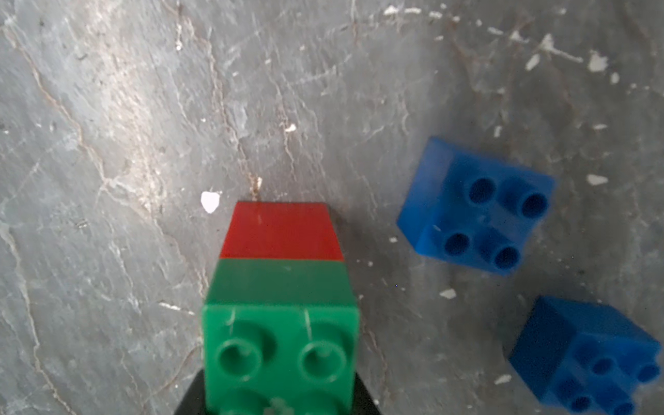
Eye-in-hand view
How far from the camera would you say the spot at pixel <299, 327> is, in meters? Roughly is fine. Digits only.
0.07
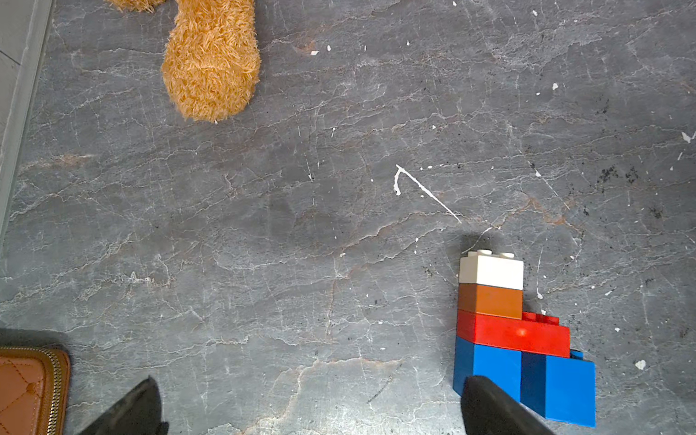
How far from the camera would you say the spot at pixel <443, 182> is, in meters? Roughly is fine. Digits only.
0.27
